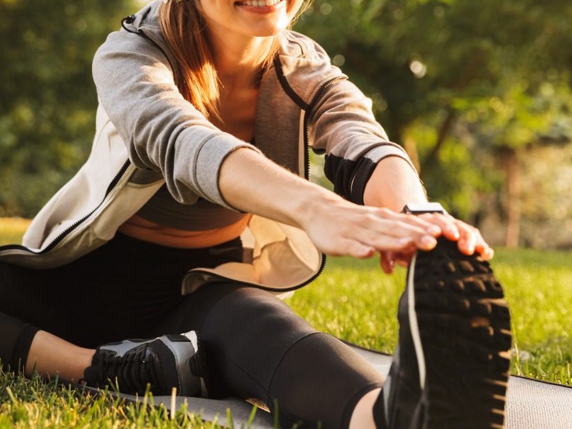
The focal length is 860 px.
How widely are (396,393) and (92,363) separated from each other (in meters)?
1.00

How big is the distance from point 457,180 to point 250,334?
65.0 feet

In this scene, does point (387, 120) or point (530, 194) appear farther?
point (530, 194)

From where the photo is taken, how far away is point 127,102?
210 centimetres

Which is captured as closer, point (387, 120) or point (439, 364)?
point (439, 364)

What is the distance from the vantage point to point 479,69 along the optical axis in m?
15.6

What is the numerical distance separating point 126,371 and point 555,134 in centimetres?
2635

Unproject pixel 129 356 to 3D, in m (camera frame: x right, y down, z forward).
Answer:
(-0.41, 0.37, 2.24)

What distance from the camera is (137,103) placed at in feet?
6.81

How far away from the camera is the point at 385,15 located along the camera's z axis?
1314 cm

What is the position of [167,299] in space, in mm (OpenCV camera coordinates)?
(-368, 262, 2665)

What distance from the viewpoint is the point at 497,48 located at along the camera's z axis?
11448 mm

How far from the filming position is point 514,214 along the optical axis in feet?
76.8

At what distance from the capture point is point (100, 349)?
92.2 inches

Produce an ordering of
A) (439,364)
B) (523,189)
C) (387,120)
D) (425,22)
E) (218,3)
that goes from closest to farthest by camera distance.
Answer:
(439,364) < (218,3) < (425,22) < (387,120) < (523,189)

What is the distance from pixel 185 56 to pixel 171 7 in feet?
0.50

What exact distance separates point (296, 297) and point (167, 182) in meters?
2.73

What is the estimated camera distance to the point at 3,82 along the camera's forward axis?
20.1 meters

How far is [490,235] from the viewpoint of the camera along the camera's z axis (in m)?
27.6

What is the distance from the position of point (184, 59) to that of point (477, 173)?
20219 mm

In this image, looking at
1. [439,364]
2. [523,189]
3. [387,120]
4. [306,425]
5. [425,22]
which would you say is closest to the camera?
[439,364]

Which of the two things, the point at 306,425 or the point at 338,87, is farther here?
the point at 338,87

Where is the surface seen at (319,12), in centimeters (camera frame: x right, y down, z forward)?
(62, -381, 1596)
